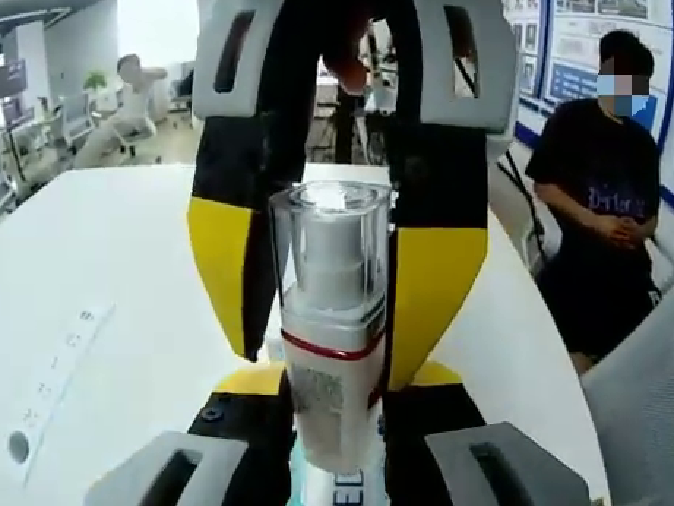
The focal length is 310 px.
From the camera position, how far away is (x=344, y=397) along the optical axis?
0.084m

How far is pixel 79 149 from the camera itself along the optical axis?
6.658 ft

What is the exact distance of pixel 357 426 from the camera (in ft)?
0.311

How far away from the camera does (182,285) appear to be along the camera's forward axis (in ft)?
1.204

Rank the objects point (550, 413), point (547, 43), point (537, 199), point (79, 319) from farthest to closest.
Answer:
point (547, 43) > point (537, 199) > point (79, 319) > point (550, 413)

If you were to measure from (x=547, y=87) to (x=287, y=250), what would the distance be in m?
2.453

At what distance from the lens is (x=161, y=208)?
0.513m

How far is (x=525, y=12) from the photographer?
1.554 m

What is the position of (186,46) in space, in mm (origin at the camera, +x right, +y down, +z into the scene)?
(-2347, -3172, 3617)

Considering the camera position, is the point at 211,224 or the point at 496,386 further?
the point at 496,386

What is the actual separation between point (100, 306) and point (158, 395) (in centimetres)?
17.2

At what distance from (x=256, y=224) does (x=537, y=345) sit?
36.2 cm

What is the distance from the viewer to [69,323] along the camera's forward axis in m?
0.288

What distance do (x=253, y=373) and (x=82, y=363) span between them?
320mm

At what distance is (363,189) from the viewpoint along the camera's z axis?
0.075 m

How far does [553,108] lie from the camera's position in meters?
1.588

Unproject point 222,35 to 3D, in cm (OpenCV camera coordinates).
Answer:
(-3.0, -5.7, 6.4)

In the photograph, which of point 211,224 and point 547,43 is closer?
point 211,224

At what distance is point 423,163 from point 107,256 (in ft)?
1.681

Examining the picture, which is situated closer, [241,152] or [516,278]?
[241,152]

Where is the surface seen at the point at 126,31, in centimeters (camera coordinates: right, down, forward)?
(-346.5, -354.5, 321.0)

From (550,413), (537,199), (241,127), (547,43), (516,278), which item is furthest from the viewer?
(547,43)

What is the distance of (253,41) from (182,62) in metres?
5.143
